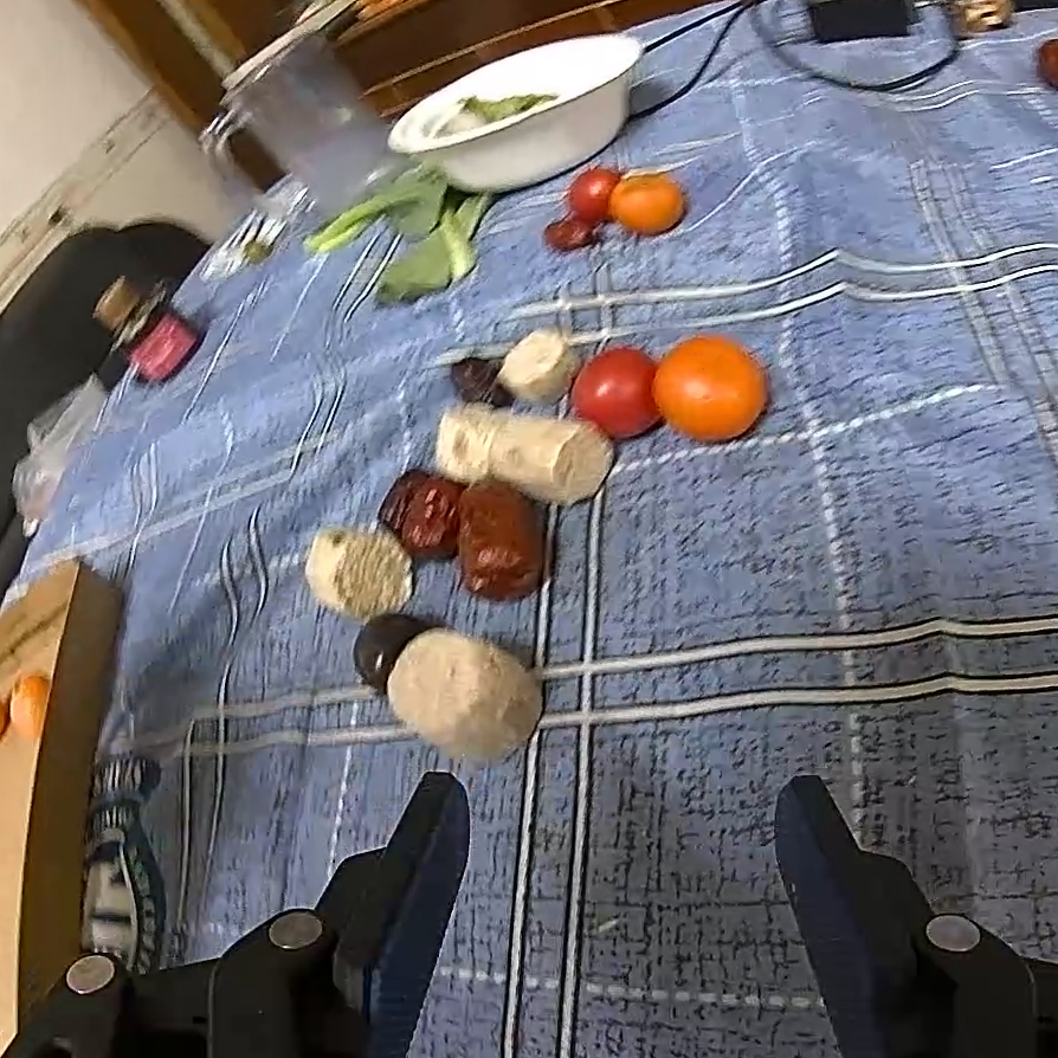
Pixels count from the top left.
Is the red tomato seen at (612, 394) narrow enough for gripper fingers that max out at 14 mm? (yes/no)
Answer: no
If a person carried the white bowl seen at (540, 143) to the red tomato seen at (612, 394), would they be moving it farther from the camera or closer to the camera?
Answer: closer
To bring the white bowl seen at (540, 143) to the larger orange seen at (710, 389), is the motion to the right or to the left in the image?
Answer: right
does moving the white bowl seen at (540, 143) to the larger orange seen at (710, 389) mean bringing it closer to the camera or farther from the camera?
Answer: closer
